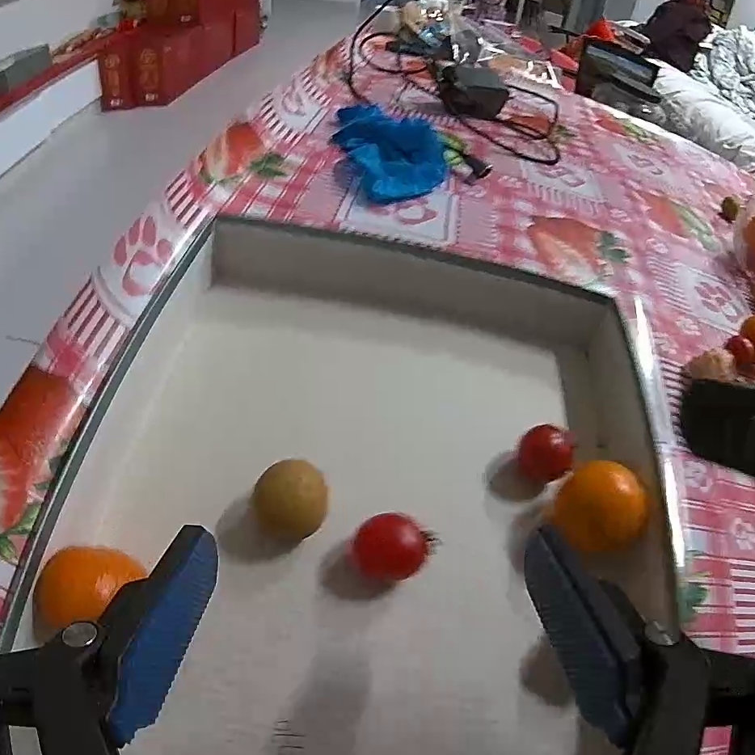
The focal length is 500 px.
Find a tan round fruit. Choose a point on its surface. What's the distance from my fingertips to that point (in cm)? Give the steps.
Where the fingertips would meet: at (368, 533), depth ≈ 13.1 cm
Tan round fruit: at (291, 499), depth ≈ 15.3 cm
Ahead = object depth − fingertip depth = 15.3 − 13.1 = 2.2 cm
Right of the fingertips ≈ -2.4 cm
Down from the fingertips ≈ -0.5 cm
Total distance = √(ahead² + right² + down²) = √(2.2² + (-2.4)² + (-0.5)²) = 3.3 cm
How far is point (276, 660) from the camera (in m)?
0.142
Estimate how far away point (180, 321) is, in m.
0.212
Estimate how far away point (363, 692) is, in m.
0.139
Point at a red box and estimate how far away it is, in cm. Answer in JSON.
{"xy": [177, 34], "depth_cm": 155.1}
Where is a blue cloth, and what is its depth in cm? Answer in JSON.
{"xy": [390, 151], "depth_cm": 33.7}
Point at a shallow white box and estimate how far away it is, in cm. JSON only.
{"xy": [221, 256], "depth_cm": 23.5}
